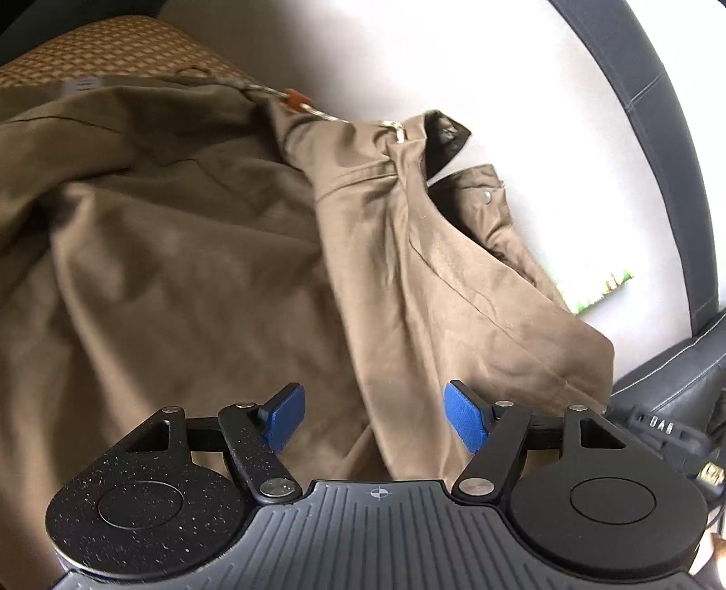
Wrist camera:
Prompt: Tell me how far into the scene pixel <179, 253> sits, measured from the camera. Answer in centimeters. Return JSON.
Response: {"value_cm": 16.3}

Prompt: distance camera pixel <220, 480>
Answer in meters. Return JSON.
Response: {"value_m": 0.059}

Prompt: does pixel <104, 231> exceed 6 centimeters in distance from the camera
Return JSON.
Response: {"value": true}

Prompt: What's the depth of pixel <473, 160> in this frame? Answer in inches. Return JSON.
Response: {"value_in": 18.5}

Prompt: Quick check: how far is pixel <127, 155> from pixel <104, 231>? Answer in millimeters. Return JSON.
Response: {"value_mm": 59}

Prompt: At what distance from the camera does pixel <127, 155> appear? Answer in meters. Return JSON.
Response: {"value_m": 0.149}

